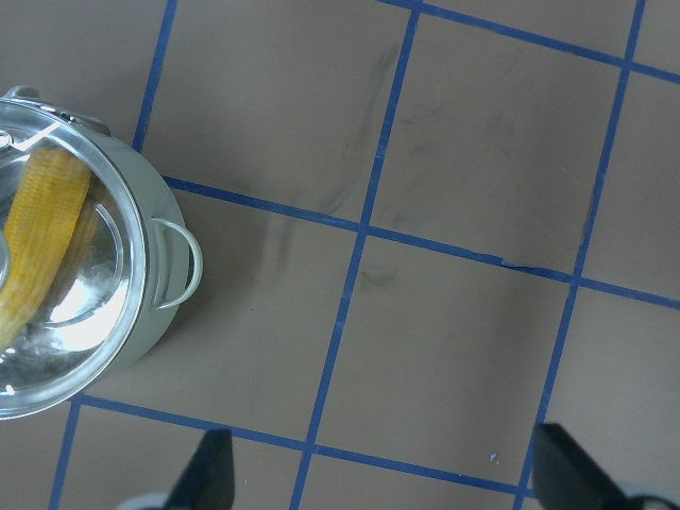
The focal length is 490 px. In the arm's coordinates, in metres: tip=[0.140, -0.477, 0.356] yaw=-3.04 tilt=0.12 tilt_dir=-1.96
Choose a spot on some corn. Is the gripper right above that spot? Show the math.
Corn: pixel (53, 188)
Going straight down, the gripper lands at: (336, 315)
Error right in the picture ≈ -0.235 m
Error up in the picture ≈ 0.121 m
Picture right, in the arm's axes = (cos(yaw), sin(yaw)) = (cos(-3.04), sin(-3.04)) = (-0.995, -0.101)
Picture up, in the arm's axes = (-sin(yaw), cos(yaw)) = (0.101, -0.995)
Move = error right × picture right + error up × picture up = -0.235 × (-0.995, -0.101) + 0.121 × (0.101, -0.995) = (0.246, -0.097) m
Target = tip + move = (0.140, -0.477) + (0.246, -0.097) = (0.386, -0.574) m
Distance to move = √(0.246² + (-0.097)²) = 0.264 m
Lined up (within 0.02 m)? 0.264 ≥ 0.02, so no
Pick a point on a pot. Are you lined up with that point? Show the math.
Pot: pixel (96, 286)
Going straight down, the gripper lands at: (336, 315)
Error right in the picture ≈ -0.210 m
Error up in the picture ≈ 0.040 m
Picture right, in the arm's axes = (cos(yaw), sin(yaw)) = (cos(-3.04), sin(-3.04)) = (-0.995, -0.101)
Picture up, in the arm's axes = (-sin(yaw), cos(yaw)) = (0.101, -0.995)
Move = error right × picture right + error up × picture up = -0.210 × (-0.995, -0.101) + 0.040 × (0.101, -0.995) = (0.213, -0.019) m
Target = tip + move = (0.140, -0.477) + (0.213, -0.019) = (0.353, -0.496) m
Distance to move = √(0.213² + (-0.019)²) = 0.214 m
Lined up (within 0.02 m)? 0.214 ≥ 0.02, so no
